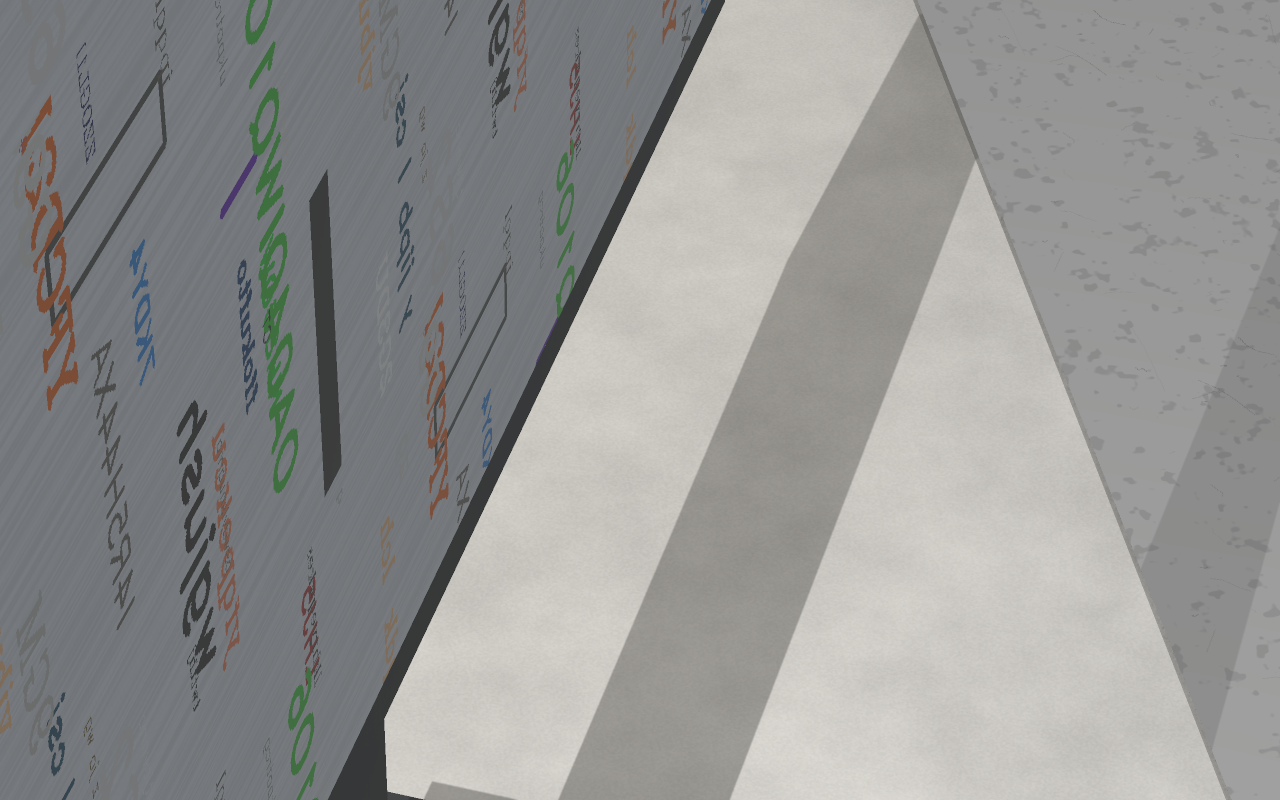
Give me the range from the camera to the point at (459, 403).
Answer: 90.1 centimetres
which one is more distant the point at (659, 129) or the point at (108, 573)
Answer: the point at (659, 129)
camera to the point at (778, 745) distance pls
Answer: 109.3 centimetres
